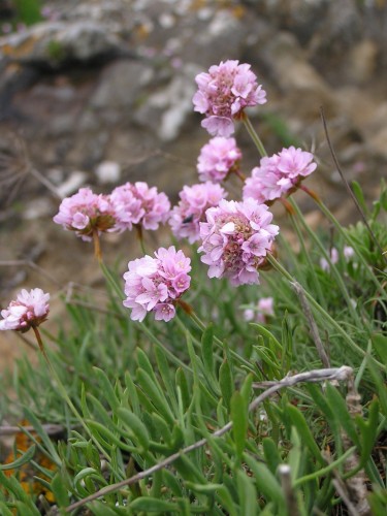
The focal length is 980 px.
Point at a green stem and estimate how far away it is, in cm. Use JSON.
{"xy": [66, 395], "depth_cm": 27.6}
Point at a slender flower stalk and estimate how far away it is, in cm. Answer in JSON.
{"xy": [328, 261], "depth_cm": 30.0}
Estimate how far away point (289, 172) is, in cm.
28.3
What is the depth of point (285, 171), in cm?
28.3
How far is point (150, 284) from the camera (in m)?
0.26
